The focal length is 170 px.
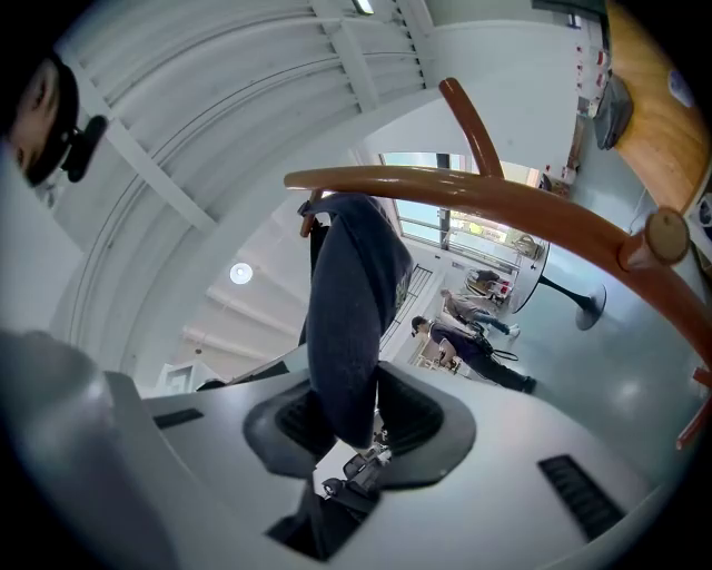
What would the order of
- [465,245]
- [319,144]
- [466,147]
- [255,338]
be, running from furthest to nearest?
[255,338] > [465,245] > [466,147] > [319,144]

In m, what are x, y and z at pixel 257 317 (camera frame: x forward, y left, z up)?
(5.626, 3.637, -1.377)

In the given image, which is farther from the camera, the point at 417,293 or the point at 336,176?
the point at 417,293

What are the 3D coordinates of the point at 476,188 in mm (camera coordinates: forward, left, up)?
(103, -92, 70)

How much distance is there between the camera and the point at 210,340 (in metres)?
4.533

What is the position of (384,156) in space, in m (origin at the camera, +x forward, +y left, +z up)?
(4.290, -0.833, 3.671)

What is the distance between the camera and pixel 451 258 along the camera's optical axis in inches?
218.25

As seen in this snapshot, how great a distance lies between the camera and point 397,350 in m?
5.810

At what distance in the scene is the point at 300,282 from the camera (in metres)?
6.151

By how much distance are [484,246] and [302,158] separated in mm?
5174

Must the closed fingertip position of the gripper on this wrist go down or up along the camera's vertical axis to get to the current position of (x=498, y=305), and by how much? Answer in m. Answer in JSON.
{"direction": "down", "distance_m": 0.839}

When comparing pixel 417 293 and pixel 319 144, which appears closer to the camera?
pixel 319 144

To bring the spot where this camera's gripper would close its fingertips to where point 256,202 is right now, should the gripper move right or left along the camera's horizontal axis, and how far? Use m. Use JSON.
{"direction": "left", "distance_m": 0.704}

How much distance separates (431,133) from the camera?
2.688 metres

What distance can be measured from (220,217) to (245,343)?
6.383 m

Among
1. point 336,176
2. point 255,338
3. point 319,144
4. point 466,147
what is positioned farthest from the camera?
point 255,338

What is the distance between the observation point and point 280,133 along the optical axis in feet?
3.525

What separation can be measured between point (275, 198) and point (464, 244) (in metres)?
5.253

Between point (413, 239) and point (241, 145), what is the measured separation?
21.635 feet

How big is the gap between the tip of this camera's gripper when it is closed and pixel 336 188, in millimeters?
155

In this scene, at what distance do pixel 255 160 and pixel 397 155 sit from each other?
4336 mm

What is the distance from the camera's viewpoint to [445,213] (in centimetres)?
447.0

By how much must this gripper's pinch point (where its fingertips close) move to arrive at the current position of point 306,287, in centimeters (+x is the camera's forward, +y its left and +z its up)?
(630.1, 193.0, -22.9)

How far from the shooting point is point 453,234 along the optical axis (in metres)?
4.886

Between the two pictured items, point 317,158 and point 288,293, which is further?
point 288,293

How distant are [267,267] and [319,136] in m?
4.637

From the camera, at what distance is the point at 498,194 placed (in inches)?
3.66
